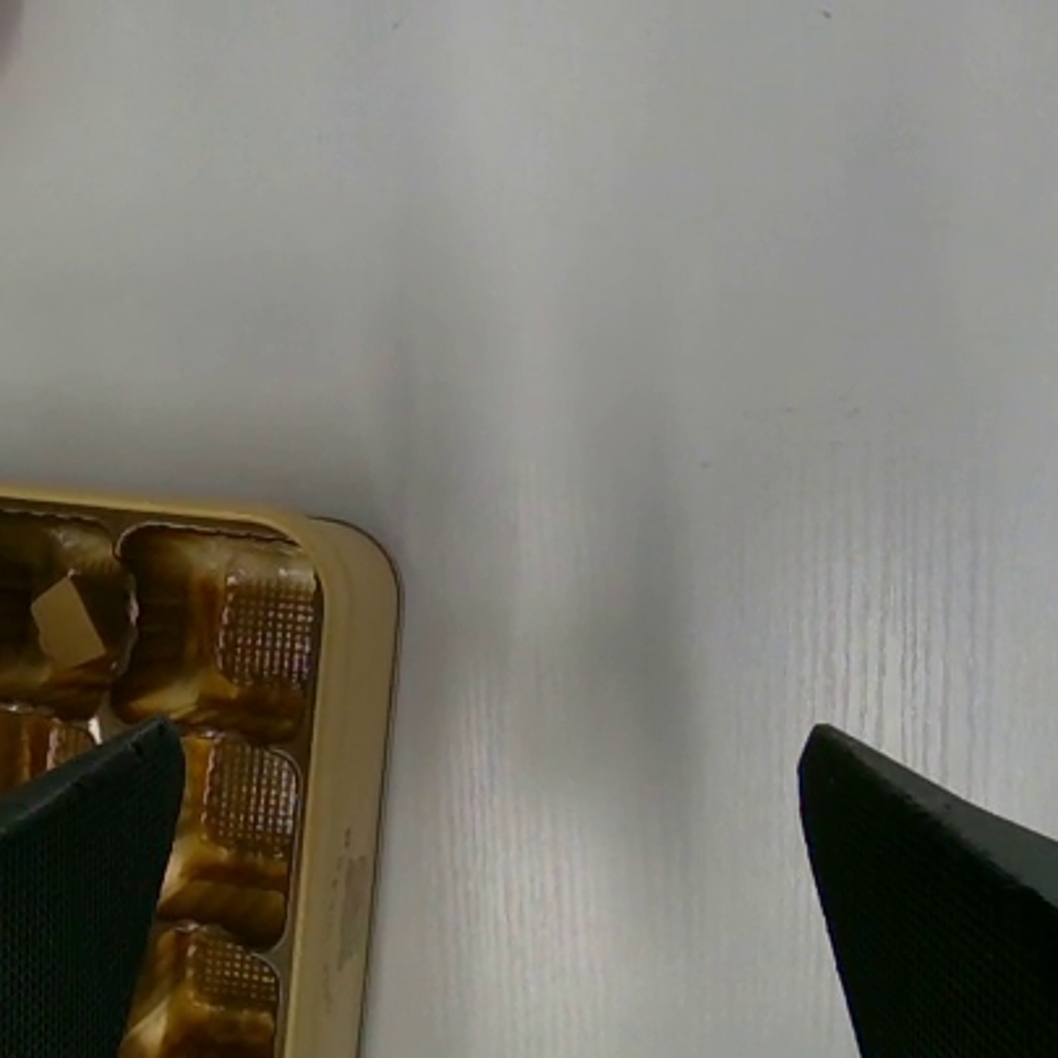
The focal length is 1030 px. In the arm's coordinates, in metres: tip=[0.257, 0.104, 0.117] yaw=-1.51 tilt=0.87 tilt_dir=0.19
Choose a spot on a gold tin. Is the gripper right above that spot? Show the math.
Gold tin: at (103, 612)
Going straight down, the gripper lands at: (557, 692)
Offset right in the picture ~ -0.102 m
Offset up in the picture ~ 0.019 m
Picture right, in the arm's axes = (cos(yaw), sin(yaw)) = (cos(-1.51), sin(-1.51)) = (0.061, -0.998)
Picture up, in the arm's axes = (-sin(yaw), cos(yaw)) = (0.998, 0.061)
Move = offset right * picture right + offset up * picture up = -0.102 * (0.061, -0.998) + 0.019 * (0.998, 0.061) = (0.013, 0.103) m
Target = tip + move = (0.257, 0.104) + (0.013, 0.103) = (0.270, 0.207) m
Length of the move = sqrt(0.013**2 + 0.103**2) = 0.104 m
Lined up (within 0.02 m)? 0.104 >= 0.02, so no
